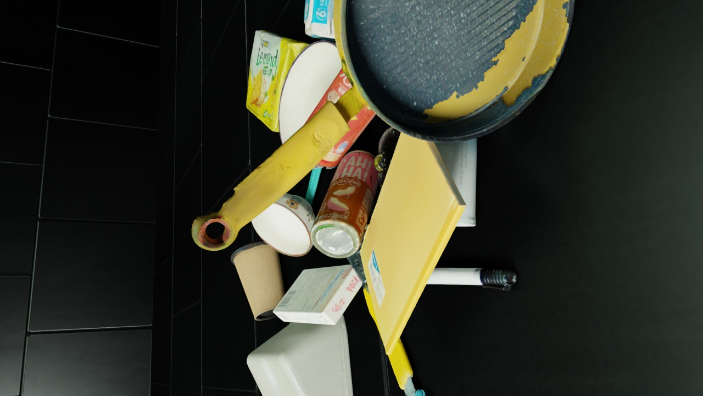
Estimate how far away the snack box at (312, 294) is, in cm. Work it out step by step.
Edges: (273, 312), (361, 281)
Physical size across the view ≈ 13.2 cm
Size in pixels = √((361 − 273)² + (312 − 281)²) = 93 px
Focal length ≈ 500 px
Depth = focal length × physical size / size in pixels = 500 × 13.2 / 93 = 71.0 cm
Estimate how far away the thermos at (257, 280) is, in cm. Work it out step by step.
Edges: (246, 245), (274, 316)
Physical size across the view ≈ 14.2 cm
Size in pixels = √((274 − 246)² + (316 − 245)²) = 76 px
Depth = focal length × physical size / size in pixels = 500 × 14.2 / 76 = 93.4 cm
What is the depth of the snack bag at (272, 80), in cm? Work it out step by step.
Edges: (300, 41), (270, 129)
Physical size across the view ≈ 17.3 cm
Size in pixels = √((300 − 270)² + (129 − 41)²) = 93 px
Depth = focal length × physical size / size in pixels = 500 × 17.3 / 93 = 93.0 cm
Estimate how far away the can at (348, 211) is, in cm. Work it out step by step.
Edges: (364, 151), (329, 257)
Physical size across the view ≈ 13.4 cm
Size in pixels = √((364 − 329)² + (257 − 151)²) = 112 px
Depth = focal length × physical size / size in pixels = 500 × 13.4 / 112 = 59.8 cm
